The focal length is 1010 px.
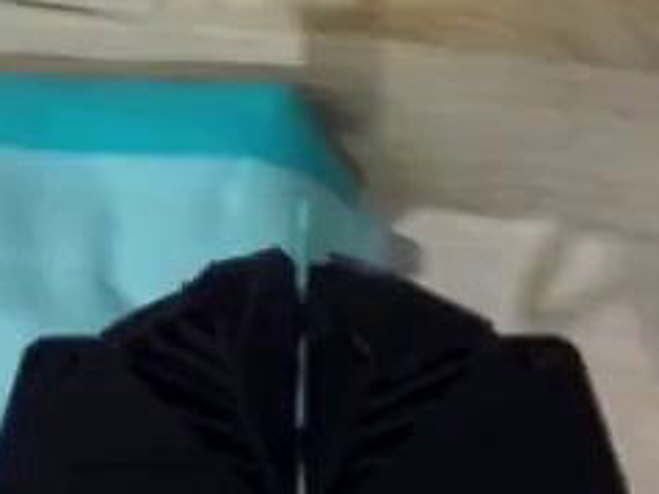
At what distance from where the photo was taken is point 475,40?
9.72 inches

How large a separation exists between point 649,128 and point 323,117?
82mm

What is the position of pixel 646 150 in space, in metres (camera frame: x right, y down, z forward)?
(0.079, -0.024, 0.255)

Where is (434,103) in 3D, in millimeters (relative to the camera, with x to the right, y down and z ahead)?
(27, -37, 258)

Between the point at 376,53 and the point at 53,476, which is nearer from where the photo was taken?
the point at 53,476

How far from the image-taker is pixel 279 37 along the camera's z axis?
0.837 feet

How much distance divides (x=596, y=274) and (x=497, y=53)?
0.070 metres

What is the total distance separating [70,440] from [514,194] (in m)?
0.166

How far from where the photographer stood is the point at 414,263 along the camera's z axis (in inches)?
11.23

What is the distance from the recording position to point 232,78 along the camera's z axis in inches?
10.37

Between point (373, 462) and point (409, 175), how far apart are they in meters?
0.149

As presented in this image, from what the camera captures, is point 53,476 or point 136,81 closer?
point 53,476

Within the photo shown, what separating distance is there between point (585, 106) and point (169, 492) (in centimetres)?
16.7

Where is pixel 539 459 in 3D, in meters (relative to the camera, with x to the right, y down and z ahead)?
(0.026, 0.026, 0.127)

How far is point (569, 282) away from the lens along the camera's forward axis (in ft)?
0.919

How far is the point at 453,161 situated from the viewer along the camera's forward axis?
0.266m

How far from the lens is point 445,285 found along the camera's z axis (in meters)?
0.288

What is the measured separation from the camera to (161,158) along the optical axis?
0.801ft

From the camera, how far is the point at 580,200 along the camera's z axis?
266 mm
